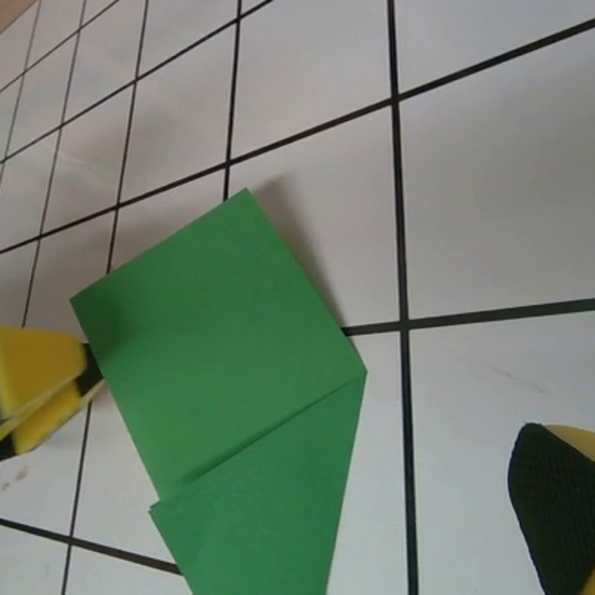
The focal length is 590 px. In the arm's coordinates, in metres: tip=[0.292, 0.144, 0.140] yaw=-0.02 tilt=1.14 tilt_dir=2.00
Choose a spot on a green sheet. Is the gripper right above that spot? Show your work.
Green sheet: pixel (236, 376)
Spot straight below the gripper: (525, 503)
Gap right in the picture ≈ -0.099 m
Gap up in the picture ≈ 0.056 m
Picture right, in the arm's axes = (cos(yaw), sin(yaw)) = (cos(-0.02), sin(-0.02)) = (1.000, -0.020)
Picture up, in the arm's axes = (-sin(yaw), cos(yaw)) = (0.020, 1.000)
Move = gap right · picture right + gap up · picture up = -0.099 · (1.000, -0.020) + 0.056 · (0.020, 1.000) = (-0.098, 0.058) m
Goal = tip + move = (0.292, 0.144) + (-0.098, 0.058) = (0.194, 0.202) m
Length of the move = √((-0.098)² + 0.058²) = 0.114 m
Lined up (within 0.02 m)? 0.114 ≥ 0.02, so no
